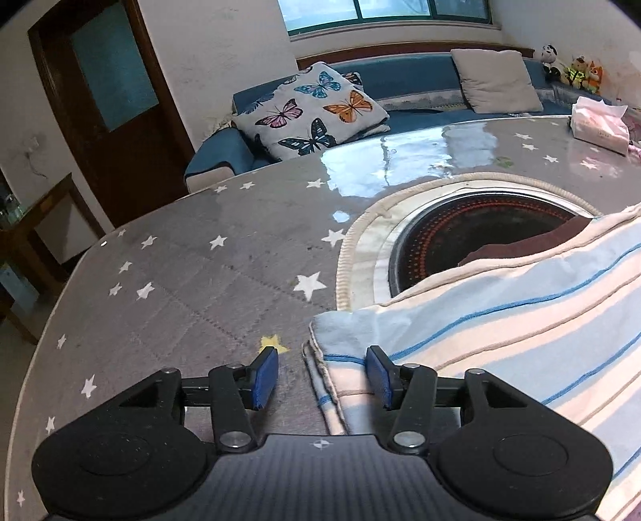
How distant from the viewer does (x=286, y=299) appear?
224 millimetres

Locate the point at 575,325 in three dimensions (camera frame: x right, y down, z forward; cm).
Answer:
(16.8, 3.0, 14.3)

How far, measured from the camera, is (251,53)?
53.24 inches

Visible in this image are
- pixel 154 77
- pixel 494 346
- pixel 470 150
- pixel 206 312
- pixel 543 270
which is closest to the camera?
pixel 494 346

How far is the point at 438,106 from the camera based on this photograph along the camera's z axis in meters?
1.53

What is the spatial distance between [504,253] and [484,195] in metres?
0.09

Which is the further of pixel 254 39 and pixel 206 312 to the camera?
pixel 254 39

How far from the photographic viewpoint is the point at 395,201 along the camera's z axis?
0.28 meters

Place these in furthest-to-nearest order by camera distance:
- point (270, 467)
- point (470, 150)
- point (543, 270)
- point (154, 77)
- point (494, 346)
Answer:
point (154, 77), point (470, 150), point (543, 270), point (494, 346), point (270, 467)

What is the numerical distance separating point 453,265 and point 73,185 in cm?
241.2

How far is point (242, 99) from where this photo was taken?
4.674 feet

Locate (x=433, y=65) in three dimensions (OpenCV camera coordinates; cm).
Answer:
(68.0, -130.6, 137.4)

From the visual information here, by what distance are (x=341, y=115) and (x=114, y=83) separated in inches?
68.49

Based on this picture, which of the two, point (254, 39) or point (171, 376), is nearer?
point (171, 376)

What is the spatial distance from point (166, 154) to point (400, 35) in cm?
200.7

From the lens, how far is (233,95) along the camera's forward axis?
4.696ft

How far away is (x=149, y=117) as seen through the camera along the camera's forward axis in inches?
61.34

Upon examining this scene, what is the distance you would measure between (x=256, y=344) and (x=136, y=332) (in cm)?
13.4

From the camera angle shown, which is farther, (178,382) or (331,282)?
(331,282)

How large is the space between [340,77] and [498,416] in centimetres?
161.0

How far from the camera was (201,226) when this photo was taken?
0.35m

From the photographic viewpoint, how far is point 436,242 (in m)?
0.23

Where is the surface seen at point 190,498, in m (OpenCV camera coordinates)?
(-0.024, 0.040, 0.040)
